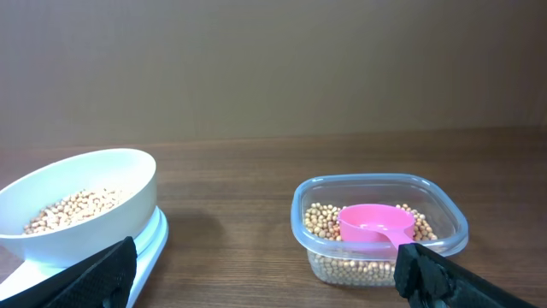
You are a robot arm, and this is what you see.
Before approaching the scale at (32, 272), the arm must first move 10.2 inches left and 6.7 inches down.
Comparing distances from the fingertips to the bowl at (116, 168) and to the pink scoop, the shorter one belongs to the pink scoop.
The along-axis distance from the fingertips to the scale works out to 5.7 inches.
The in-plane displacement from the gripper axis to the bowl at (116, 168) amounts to 8.4 inches left and 4.1 inches down.
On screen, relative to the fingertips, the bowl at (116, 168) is higher.
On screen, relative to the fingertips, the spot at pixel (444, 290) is lower.
